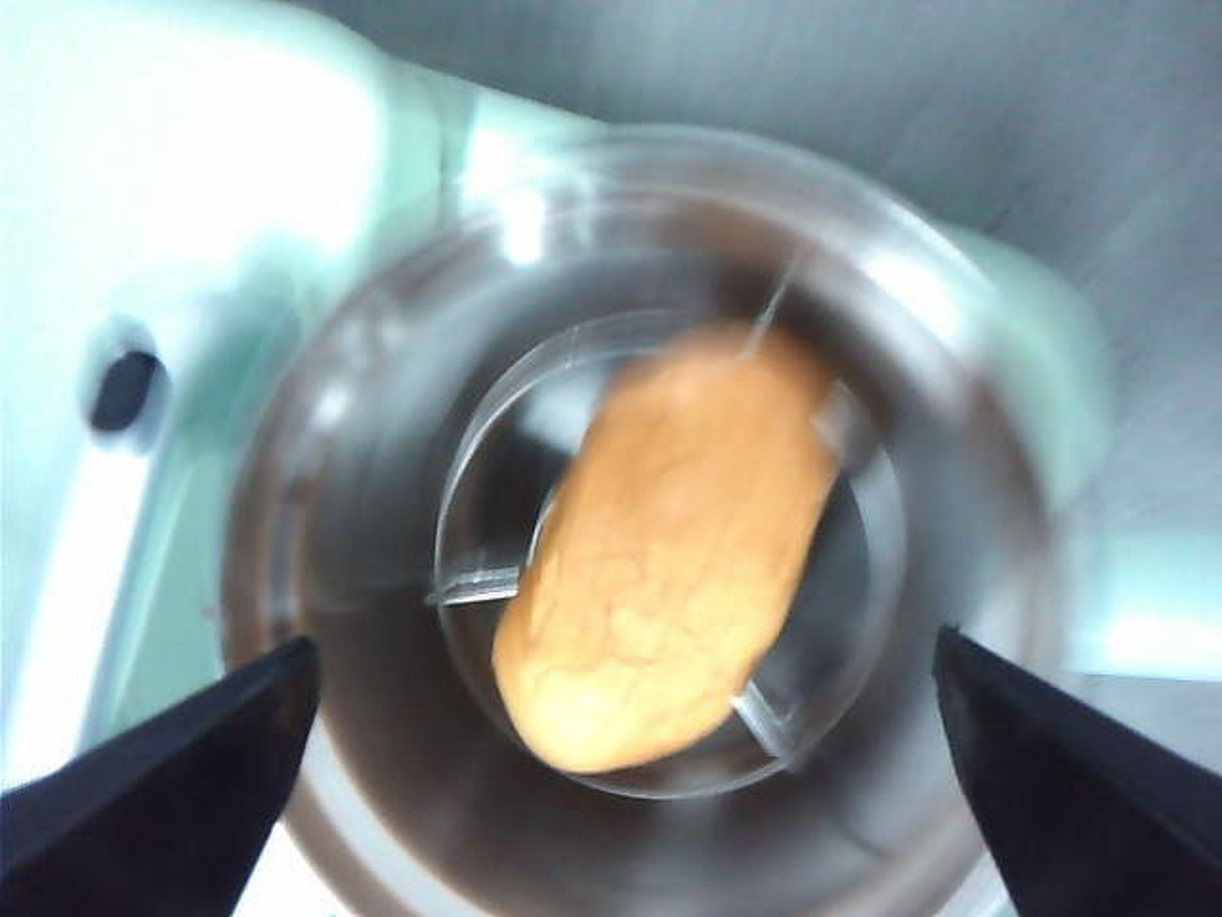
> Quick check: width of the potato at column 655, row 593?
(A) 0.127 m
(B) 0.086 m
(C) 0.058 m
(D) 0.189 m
C
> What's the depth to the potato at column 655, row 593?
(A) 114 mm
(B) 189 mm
B
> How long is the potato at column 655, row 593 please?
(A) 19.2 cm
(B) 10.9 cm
B
